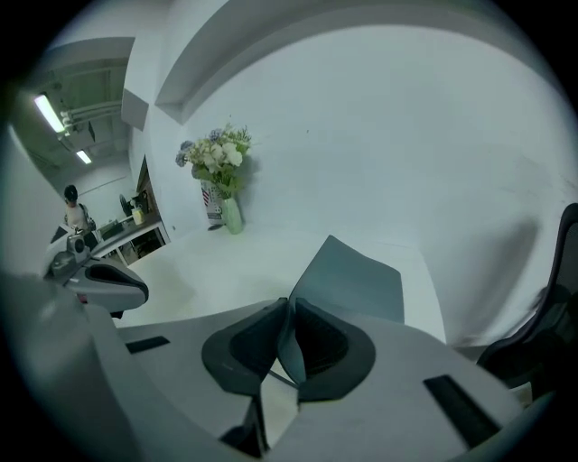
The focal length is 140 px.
Tell me the distance from the viewpoint to the spot at pixel (404, 292). 17.7 cm
Now find how far the spot at pixel (359, 272) is from the spot at pixel (241, 300). 21.7 cm
For the log: distance between the spot at pixel (413, 287) and the spot at pixel (249, 273)? 31.7 cm
How far from the camera would you say the spot at pixel (413, 287) is? 18.1 cm
Could you work out the distance between the spot at pixel (261, 287) and the spot at pixel (209, 275)? 13.6 cm
How much farther from the camera is the spot at pixel (209, 275) than the spot at pixel (261, 287)? 3.7 cm
How far does the camera sit from the spot at pixel (359, 272)? 22.7 cm
